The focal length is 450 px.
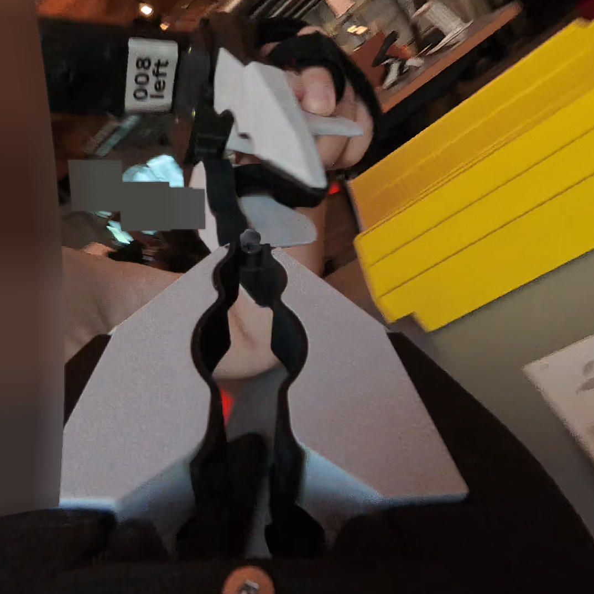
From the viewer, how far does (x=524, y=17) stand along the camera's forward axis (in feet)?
16.217

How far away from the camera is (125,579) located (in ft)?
0.167

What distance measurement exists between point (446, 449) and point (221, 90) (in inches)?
6.99

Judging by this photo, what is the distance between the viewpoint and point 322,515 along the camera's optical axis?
0.242 ft

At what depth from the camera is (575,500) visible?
0.196 meters

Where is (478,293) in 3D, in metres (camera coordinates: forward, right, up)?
(0.339, 0.130, 0.003)

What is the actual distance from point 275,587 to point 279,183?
202mm

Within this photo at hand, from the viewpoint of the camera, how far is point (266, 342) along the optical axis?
0.469 meters

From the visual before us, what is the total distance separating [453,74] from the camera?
143.9cm

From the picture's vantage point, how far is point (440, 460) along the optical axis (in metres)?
0.072

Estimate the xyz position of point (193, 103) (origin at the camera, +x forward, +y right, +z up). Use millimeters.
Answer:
(227, -55, 102)

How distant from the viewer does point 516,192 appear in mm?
300

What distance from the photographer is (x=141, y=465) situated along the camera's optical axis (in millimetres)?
67

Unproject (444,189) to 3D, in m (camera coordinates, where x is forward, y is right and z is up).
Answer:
(0.298, 0.094, 0.071)

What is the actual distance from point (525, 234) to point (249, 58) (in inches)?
9.03
